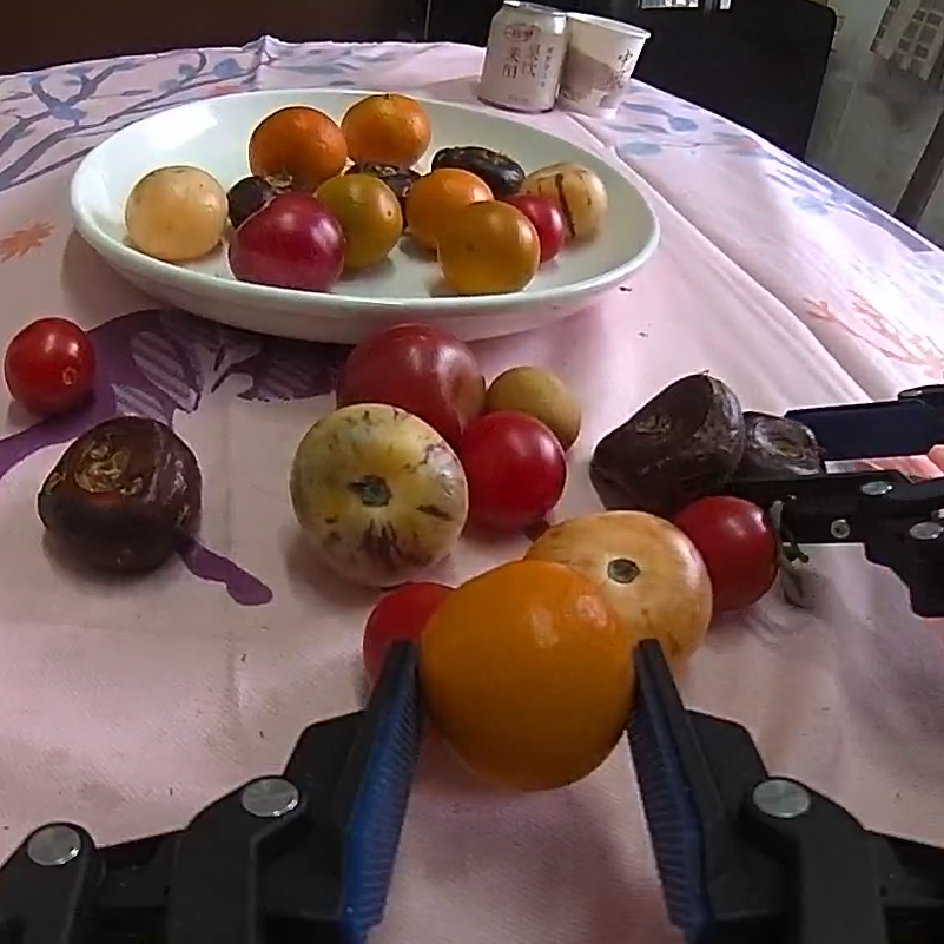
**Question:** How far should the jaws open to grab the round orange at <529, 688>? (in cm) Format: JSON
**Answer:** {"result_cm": 3.2}

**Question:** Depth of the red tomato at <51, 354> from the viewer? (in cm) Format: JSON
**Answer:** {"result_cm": 17.8}

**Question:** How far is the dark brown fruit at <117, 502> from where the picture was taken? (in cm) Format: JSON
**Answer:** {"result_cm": 14.8}

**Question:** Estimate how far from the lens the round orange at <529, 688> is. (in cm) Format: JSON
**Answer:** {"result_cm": 10.2}

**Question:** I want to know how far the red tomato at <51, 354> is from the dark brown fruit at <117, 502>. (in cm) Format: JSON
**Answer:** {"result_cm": 6.9}

